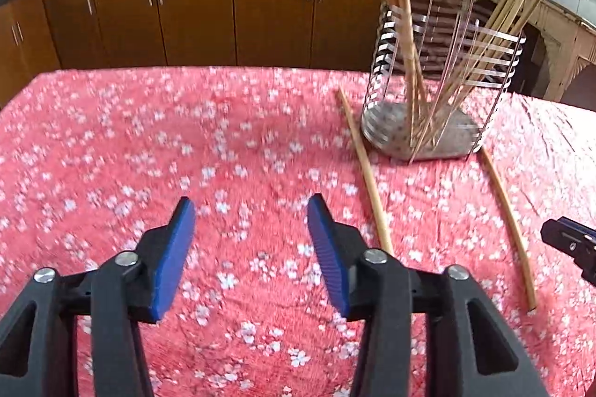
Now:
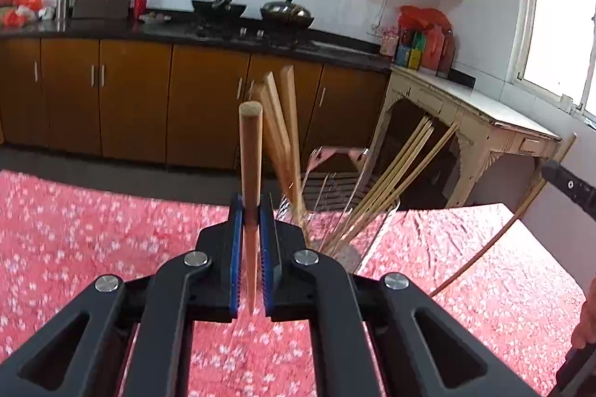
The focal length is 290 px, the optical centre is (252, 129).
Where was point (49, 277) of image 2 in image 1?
[69, 163]
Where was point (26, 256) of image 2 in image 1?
[47, 144]
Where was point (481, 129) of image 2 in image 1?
[568, 29]
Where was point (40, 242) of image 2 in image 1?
[67, 127]
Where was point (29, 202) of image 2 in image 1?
[63, 92]
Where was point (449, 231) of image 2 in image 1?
[557, 123]
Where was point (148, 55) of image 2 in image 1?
out of view
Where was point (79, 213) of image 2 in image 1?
[120, 90]
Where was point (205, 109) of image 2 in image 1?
[274, 14]
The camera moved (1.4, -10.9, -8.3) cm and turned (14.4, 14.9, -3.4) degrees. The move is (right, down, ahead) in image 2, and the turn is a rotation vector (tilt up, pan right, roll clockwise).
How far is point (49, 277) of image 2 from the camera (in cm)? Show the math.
Same point in image 1: (69, 163)
Lens distortion: too large to triangulate
Depth by eye: about 25.1 cm
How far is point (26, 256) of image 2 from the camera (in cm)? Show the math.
Same point in image 1: (47, 144)
Lens distortion: too large to triangulate
Depth by eye: about 26.3 cm
